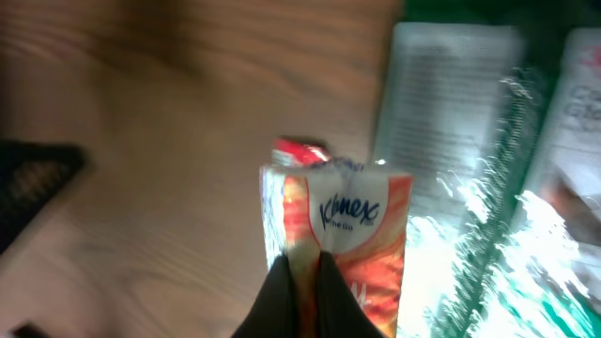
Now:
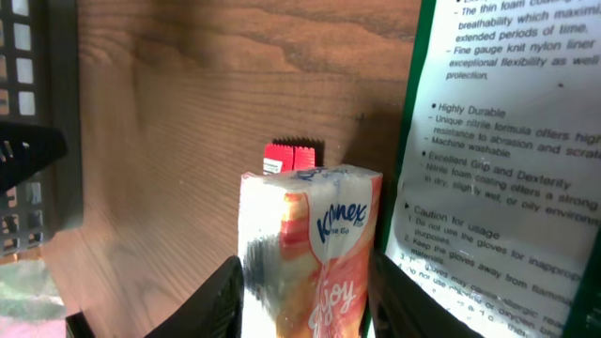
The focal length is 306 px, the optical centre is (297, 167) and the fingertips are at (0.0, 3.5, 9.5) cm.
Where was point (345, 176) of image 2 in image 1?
[356, 169]
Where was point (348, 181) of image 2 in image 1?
[356, 174]
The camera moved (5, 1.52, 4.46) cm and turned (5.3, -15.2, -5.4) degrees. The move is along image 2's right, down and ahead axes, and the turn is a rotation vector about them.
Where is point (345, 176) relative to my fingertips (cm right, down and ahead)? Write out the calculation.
In image 1: (356, 169)
Lens distortion: small
Corrected for the turn = (356, 169) rotated by (-5.3, 15.2, 5.4) degrees = (446, 209)
Shift in x = 446 − 345 = 101 px
Pixels from centre = 446 − 297 = 149 px
Depth = (focal length × move right − pixels from centre × move ahead) ÷ shift = (306 × 5 − 149 × 4.46) ÷ 101 = (1530 − 664.54) ÷ 101 = 865.46 ÷ 101 = 8.6 cm
Right of the camera = (x − centre x) × depth ÷ focal length = (345 − 297) × 8.6 ÷ 306 = 1.3 cm
Down from the camera = (y − centre y) × depth ÷ focal length = (176 − 167) × 8.6 ÷ 306 = 0.3 cm
Offset = (right, down, depth) − fingertips = (1.3, 0.3, 8.6) − (0.0, 3.5, 9.5) = (1.3, -3.2, -0.9) cm
Would closing now pinch that exact spot? no
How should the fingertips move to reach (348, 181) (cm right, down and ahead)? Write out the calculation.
In image 1: (356, 174)
Lens distortion: small
Corrected for the turn = (356, 174) rotated by (-5.3, 15.2, 5.4) degrees = (445, 215)
Shift in x = 445 − 348 = 97 px
Pixels from centre = 445 − 297 = 148 px
Depth = (focal length × move right − pixels from centre × move ahead) ÷ shift = (306 × 5 − 148 × 4.46) ÷ 97 = (1530 − 660.08) ÷ 97 = 869.92 ÷ 97 = 9.0 cm
Right of the camera = (x − centre x) × depth ÷ focal length = (348 − 297) × 9.0 ÷ 306 = 1.5 cm
Down from the camera = (y − centre y) × depth ÷ focal length = (181 − 167) × 9.0 ÷ 306 = 0.4 cm
Offset = (right, down, depth) − fingertips = (1.5, 0.4, 9.0) − (0.0, 3.5, 9.5) = (1.5, -3.1, -0.5) cm
Would closing now pinch that exact spot? no
